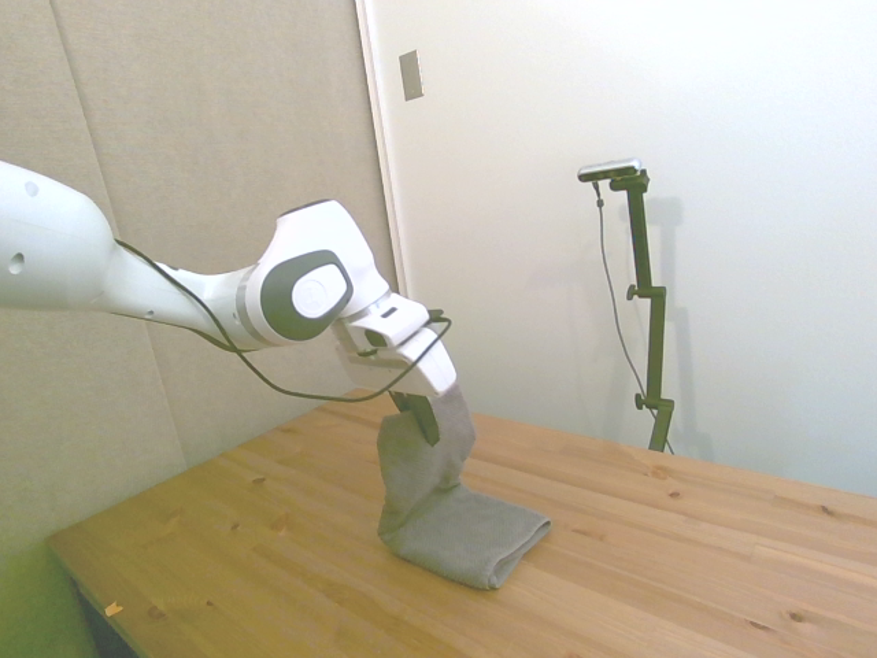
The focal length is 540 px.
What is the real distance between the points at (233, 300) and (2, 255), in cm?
21.9
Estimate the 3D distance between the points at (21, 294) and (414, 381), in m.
0.39
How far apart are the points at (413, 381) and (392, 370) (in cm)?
3.6
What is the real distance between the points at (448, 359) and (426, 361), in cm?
3.1
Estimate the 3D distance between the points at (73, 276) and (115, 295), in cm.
9.8
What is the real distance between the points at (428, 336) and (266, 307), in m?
0.18
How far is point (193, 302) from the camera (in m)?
0.60
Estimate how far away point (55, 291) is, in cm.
41.3
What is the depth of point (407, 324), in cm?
61.3
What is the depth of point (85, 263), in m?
0.42
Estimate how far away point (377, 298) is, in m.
0.64
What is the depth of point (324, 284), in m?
0.57
